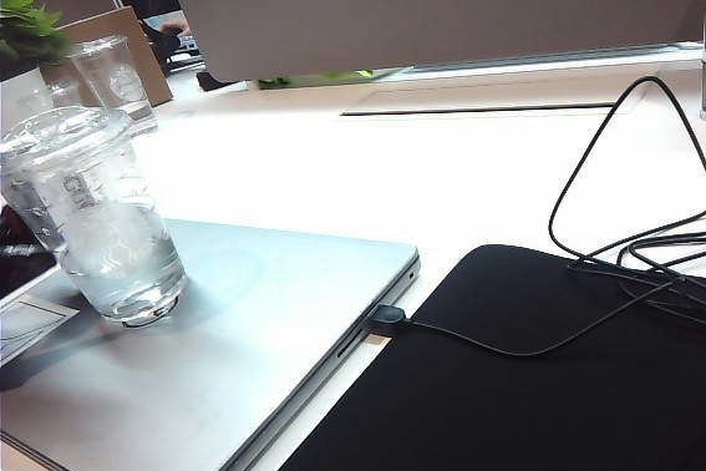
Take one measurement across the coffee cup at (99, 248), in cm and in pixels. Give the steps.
Physical span ≈ 14.8 cm
Edges: (51, 111), (126, 325)
Span in pixels = √((126 − 51)² + (325 − 111)²) = 227 px
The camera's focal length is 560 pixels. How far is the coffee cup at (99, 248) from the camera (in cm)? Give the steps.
Depth = focal length × physical span ÷ span in pixels = 560 × 14.8 ÷ 227 = 36.5 cm
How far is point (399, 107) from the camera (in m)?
0.732
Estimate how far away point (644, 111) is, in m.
0.541
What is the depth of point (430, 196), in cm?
49.9
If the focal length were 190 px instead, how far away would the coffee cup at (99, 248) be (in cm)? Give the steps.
Depth = focal length × physical span ÷ span in pixels = 190 × 14.8 ÷ 227 = 12.4 cm
